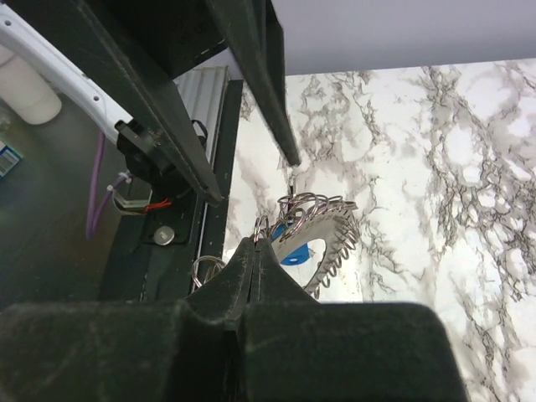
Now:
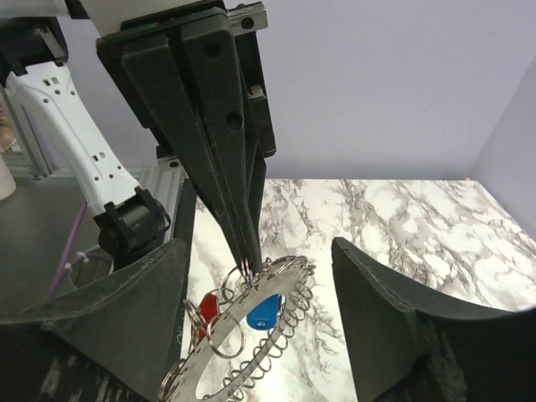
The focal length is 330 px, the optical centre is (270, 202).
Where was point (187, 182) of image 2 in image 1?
[230, 85]
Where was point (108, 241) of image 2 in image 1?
[136, 166]
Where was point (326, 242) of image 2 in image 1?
[395, 153]
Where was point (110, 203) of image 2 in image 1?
[121, 121]
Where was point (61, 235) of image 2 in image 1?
[104, 155]
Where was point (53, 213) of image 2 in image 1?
[96, 131]
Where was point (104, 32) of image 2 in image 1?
out of view
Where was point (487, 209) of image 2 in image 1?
out of view
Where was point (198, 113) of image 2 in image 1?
moved
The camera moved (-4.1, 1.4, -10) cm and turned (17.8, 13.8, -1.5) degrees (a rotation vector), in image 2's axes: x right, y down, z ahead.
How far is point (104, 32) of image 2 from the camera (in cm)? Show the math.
Match in image 1: out of view, so can't triangulate
Depth by eye ~ 14.8 cm
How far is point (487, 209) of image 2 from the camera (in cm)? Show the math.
Match in image 1: out of view, so can't triangulate
Depth by eye ~ 75.3 cm
